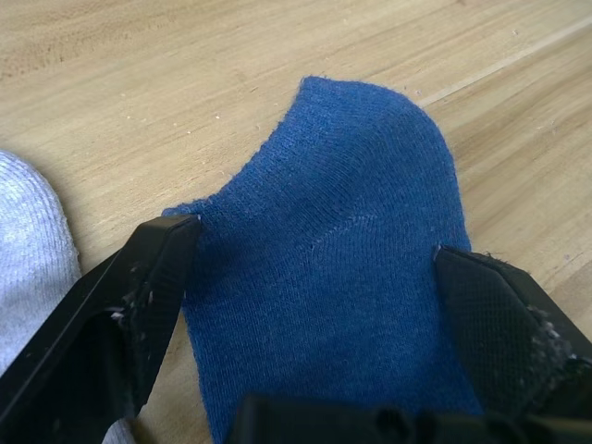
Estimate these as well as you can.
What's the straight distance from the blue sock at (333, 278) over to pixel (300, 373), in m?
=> 0.026 m
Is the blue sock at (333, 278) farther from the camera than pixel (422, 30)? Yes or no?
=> No
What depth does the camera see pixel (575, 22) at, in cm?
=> 17.2 cm
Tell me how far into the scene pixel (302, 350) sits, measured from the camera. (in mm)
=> 97 mm
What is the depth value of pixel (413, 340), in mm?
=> 100 mm
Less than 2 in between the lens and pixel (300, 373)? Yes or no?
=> No
